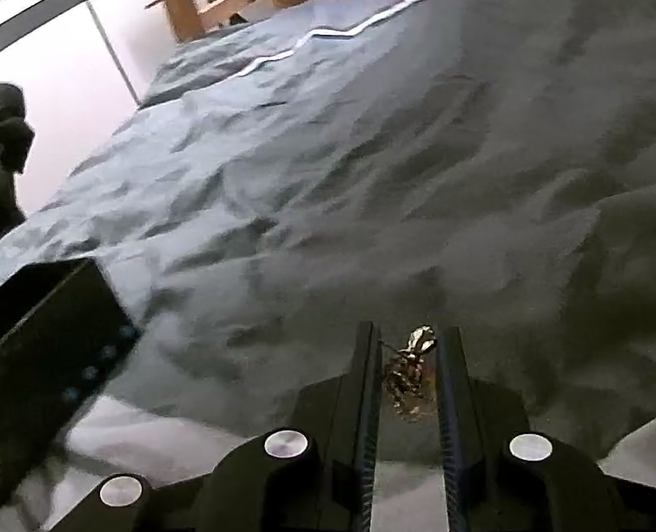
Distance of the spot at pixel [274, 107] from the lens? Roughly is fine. roughly 52 cm
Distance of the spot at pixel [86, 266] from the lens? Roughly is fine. roughly 34 cm
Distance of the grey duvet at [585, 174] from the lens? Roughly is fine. roughly 27 cm
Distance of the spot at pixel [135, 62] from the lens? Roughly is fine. roughly 238 cm
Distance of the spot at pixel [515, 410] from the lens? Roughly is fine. roughly 9 cm
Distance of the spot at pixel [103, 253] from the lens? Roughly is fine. roughly 47 cm
